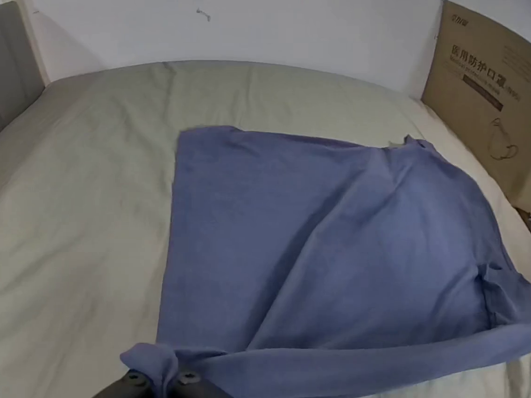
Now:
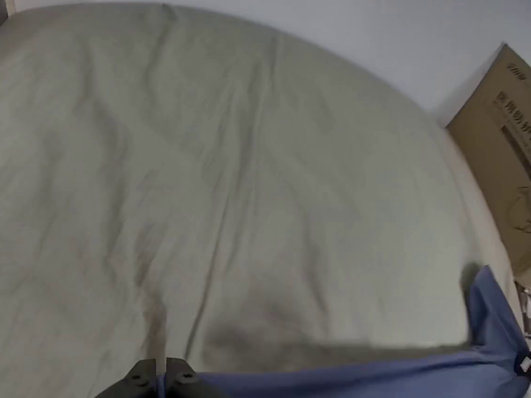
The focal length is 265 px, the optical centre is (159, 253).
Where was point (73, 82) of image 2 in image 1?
[119, 126]
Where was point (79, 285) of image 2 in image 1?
[149, 215]
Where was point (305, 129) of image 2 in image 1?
[271, 127]
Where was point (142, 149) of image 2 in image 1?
[171, 154]
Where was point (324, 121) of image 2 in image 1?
[286, 119]
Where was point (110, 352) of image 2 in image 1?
[170, 239]
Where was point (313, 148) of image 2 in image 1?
[277, 136]
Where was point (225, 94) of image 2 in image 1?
[215, 117]
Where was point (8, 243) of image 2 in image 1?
[105, 204]
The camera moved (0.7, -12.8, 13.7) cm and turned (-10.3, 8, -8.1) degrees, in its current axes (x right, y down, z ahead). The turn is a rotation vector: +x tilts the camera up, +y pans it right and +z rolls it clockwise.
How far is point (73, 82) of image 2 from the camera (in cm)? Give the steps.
Match in image 1: (119, 126)
Lens distortion: too large to triangulate
Depth by eye ≈ 26.6 cm
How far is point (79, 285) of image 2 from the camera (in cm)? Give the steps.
Match in image 1: (149, 215)
Lens distortion: small
Corrected for the turn = (149, 215) rotated by (10.3, -8, 8.1) degrees = (120, 160)
Parallax in y = 160 − 285 = -125 px
Pixels from centre = 160 − 253 = -93 px
Depth = (focal length × move down − pixels from centre × move ahead) / parallax = (265 × (-12.8) − (-93) × 13.7) / (-125) = (-3392 − (-1274.1)) / (-125) = -2117.9 / (-125) = 16.9 cm
